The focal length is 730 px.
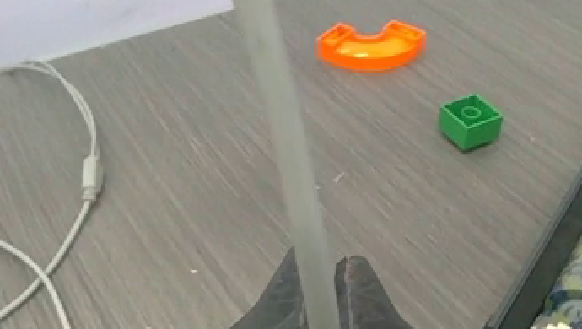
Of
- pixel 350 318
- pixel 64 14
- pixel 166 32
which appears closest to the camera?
pixel 350 318

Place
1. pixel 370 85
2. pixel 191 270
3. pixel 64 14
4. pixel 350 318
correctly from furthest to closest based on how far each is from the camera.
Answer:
pixel 64 14 → pixel 370 85 → pixel 191 270 → pixel 350 318

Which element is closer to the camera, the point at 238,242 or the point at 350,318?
the point at 350,318

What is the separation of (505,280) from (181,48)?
0.338 metres

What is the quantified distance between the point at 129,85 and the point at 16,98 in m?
0.083

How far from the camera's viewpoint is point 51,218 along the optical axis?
0.457m

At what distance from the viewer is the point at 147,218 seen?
0.455 m

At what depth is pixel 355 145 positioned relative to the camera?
20.04 inches

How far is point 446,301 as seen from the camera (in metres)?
0.397

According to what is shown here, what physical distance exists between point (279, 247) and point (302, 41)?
0.244 metres

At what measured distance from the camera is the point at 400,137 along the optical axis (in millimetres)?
515

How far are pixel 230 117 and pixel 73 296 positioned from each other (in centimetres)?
18.5

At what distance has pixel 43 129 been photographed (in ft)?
1.737

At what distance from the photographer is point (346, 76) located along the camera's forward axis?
0.578 m

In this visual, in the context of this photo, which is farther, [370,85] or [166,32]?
[166,32]

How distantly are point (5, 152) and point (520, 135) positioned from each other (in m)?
0.358

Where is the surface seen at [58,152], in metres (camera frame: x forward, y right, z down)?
(0.508, -0.157, -0.008)

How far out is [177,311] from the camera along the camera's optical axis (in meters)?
0.397

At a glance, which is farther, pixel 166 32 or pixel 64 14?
pixel 64 14

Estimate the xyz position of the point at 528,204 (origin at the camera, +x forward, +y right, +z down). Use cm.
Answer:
(45.7, 15.2, 2.6)

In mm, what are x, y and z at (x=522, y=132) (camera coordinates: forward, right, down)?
(517, 167, -23)

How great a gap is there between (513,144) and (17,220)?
1.084 ft

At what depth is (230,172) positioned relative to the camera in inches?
19.18
